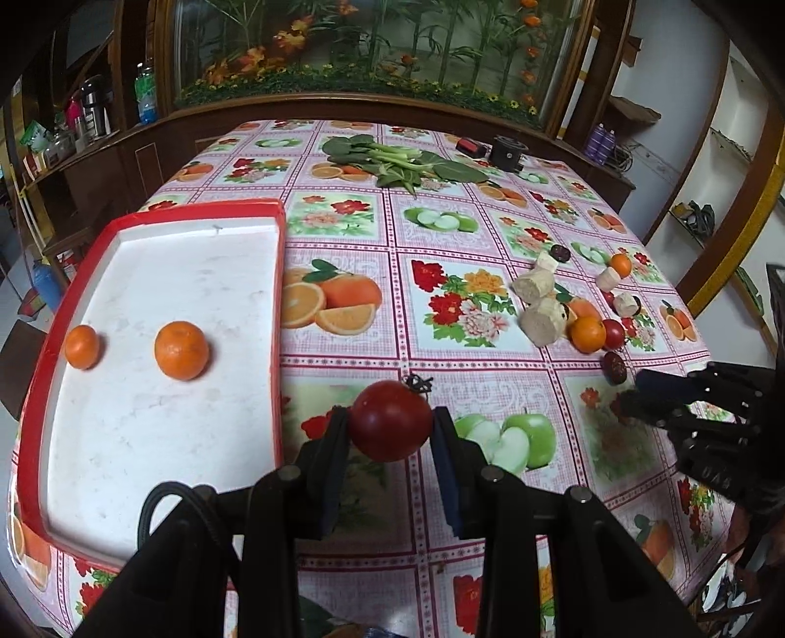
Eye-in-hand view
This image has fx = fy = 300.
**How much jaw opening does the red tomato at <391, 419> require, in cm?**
Around 3.0cm, I'd say.

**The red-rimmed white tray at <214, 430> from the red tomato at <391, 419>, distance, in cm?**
My estimate is 11.4cm.

